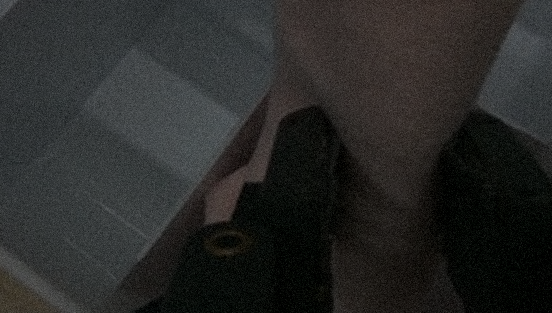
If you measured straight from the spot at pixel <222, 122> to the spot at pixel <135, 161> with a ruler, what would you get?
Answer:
2.9cm
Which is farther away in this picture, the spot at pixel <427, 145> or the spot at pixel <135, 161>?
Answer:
the spot at pixel <135, 161>
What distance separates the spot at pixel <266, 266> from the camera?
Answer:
6.3cm
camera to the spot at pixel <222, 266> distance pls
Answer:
6.4cm
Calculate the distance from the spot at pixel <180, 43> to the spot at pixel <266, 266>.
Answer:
14.1cm
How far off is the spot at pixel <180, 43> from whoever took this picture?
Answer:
19.2cm
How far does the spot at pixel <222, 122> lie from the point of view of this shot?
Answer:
18.5cm
